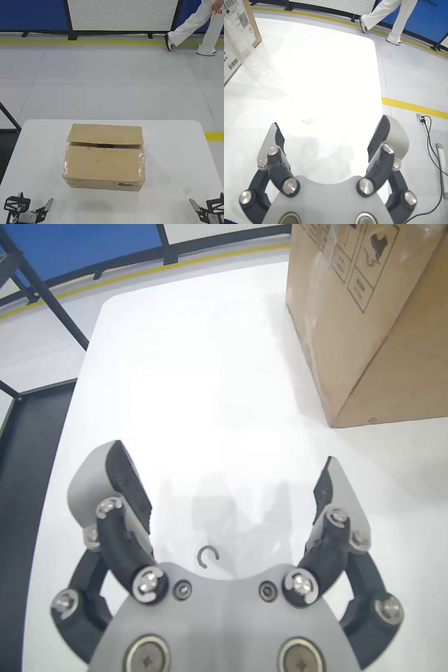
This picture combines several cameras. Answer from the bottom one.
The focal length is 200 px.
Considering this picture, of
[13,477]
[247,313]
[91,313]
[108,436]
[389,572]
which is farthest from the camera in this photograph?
[91,313]

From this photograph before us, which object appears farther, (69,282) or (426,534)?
(69,282)

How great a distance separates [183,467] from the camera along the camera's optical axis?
0.21m

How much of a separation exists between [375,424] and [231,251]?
2310mm

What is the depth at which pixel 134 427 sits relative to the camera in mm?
245

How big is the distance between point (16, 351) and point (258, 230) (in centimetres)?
223.5

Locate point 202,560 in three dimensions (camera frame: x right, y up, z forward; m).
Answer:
(-0.019, -0.099, 0.177)

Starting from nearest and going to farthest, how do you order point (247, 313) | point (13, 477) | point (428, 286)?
point (428, 286), point (247, 313), point (13, 477)

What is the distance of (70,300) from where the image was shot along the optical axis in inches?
65.56

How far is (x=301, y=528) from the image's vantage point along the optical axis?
17.7 centimetres

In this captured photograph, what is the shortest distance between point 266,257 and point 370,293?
2.14 m

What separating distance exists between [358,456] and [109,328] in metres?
0.42

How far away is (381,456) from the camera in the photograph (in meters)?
0.19

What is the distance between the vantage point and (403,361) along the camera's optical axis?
130 millimetres

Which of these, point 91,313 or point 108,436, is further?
point 91,313

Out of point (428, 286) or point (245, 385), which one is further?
point (245, 385)

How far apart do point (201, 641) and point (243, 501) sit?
0.15m

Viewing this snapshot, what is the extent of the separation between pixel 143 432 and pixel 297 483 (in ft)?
0.59

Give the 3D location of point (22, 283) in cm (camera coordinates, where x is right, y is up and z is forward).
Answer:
(-184.4, 150.4, 165.7)

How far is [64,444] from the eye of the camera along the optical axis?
0.24 meters

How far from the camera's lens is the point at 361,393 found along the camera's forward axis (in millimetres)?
161

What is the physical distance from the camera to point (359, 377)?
0.15 m

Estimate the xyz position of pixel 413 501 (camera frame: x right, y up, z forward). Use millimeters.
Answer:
(171, -48, 173)
